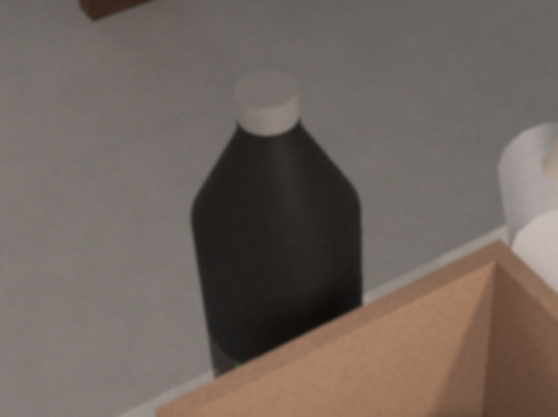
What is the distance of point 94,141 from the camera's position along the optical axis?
8.125ft

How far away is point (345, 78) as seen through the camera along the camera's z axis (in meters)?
2.58

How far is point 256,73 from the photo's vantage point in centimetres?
62.7

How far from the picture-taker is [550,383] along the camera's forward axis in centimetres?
65.3

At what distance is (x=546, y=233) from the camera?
68.7 cm
